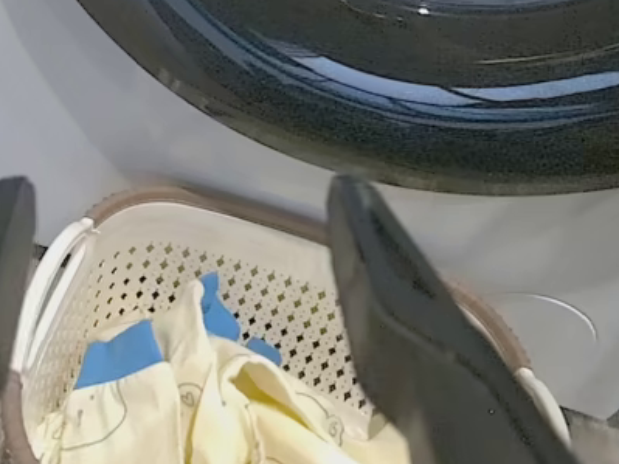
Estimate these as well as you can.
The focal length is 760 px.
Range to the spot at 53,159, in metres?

approx. 0.518 metres

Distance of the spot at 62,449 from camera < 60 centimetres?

yep

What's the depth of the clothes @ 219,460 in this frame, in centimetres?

approx. 43.6 centimetres

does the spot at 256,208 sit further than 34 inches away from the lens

nope

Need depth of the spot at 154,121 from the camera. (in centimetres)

approx. 47.9 centimetres

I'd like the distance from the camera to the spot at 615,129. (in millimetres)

approx. 403 millimetres

